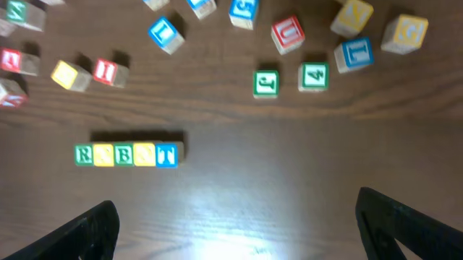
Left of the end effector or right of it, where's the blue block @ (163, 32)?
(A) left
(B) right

(A)

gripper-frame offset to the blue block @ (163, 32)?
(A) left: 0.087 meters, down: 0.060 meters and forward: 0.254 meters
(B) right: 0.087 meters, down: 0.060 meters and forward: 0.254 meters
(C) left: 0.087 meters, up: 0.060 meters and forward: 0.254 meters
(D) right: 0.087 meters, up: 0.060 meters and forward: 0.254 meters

(C)

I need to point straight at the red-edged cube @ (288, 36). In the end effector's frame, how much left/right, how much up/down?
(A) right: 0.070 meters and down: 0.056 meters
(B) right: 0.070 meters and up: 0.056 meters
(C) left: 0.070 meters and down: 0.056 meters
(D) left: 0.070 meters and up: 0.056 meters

(B)

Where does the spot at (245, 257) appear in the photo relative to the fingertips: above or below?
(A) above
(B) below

(B)

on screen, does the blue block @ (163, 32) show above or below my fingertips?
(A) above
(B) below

(A)

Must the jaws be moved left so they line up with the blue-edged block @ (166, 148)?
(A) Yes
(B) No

(A)

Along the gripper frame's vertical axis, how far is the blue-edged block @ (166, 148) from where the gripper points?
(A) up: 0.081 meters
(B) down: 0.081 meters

(B)

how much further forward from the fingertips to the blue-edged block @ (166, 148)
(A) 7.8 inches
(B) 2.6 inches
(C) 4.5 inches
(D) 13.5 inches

(A)

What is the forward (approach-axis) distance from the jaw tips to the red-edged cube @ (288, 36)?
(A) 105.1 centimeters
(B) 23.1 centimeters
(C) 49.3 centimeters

(B)

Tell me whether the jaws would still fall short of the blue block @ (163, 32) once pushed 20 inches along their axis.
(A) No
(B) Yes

(A)

